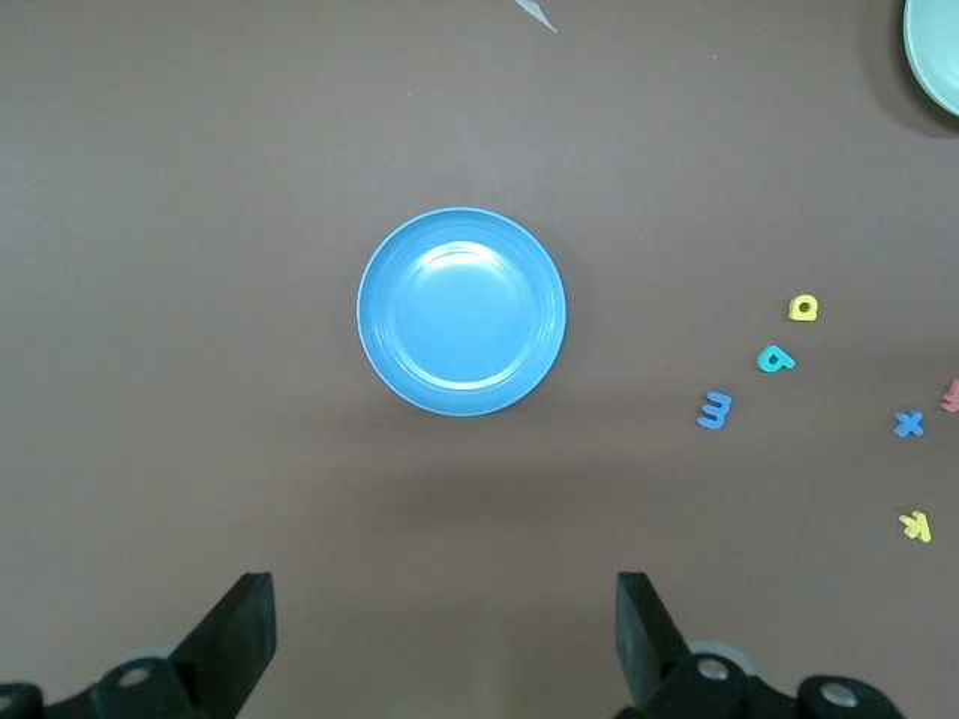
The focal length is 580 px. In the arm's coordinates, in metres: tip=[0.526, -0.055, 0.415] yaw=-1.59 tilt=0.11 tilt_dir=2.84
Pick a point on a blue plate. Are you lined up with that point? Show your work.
Blue plate: at (460, 303)
Going straight down, the gripper lands at: (486, 348)
Error right in the picture ≈ -0.024 m
Error up in the picture ≈ 0.045 m
Picture right, in the arm's axes = (cos(yaw), sin(yaw)) = (cos(-1.59), sin(-1.59)) = (-0.019, -1.000)
Picture up, in the arm's axes = (-sin(yaw), cos(yaw)) = (1.000, -0.019)
Move = error right * picture right + error up * picture up = -0.024 * (-0.019, -1.000) + 0.045 * (1.000, -0.019) = (0.045, 0.023) m
Goal = tip + move = (0.526, -0.055) + (0.045, 0.023) = (0.571, -0.032) m
Distance to move = sqrt(0.045^2 + 0.023^2) = 0.051 m
Lined up (within 0.02 m)? 0.051 >= 0.02, so no
